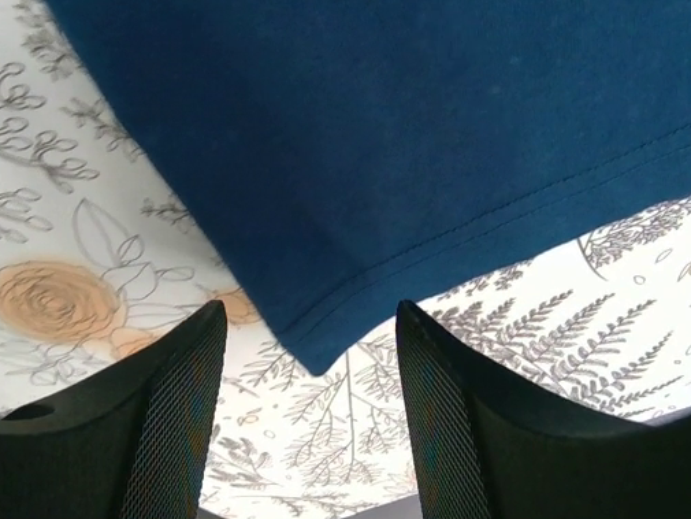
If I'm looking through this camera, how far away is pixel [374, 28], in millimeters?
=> approximately 114mm
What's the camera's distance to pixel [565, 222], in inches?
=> approximately 6.5in
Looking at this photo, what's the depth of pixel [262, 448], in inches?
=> approximately 9.7in
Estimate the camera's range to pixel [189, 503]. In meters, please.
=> approximately 0.104m
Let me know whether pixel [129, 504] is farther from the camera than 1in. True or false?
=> true
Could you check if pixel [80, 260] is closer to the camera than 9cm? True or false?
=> false
